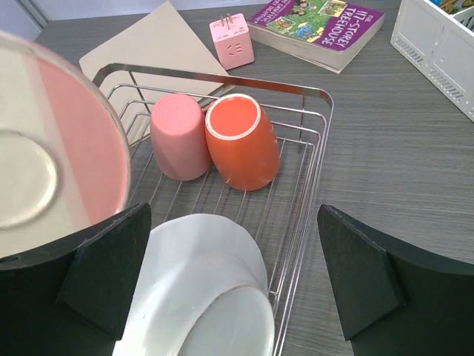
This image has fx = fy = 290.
> Rotate this picture by 180°. Which side is the purple book near x=318, y=26 on relative to the pink cup near x=179, y=137, left or right? Return JSON.
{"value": "left"}
> Coming at the orange cup near x=244, y=148 from the side opposite the purple book near x=318, y=26: is that the right or left in the camera image? Return JSON.
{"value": "left"}
> Comparing closeness to the camera, which of these claims is accurate: the purple book near x=318, y=26 is nearer or the orange cup near x=244, y=148 is nearer? Return JSON.
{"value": "the orange cup is nearer"}
